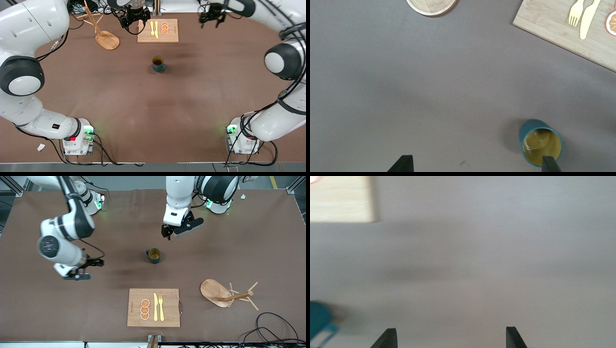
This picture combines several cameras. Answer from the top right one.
What is the fingertip distance to the cup at (539, 142), in inches? No need to be exact.
Answer:
15 in
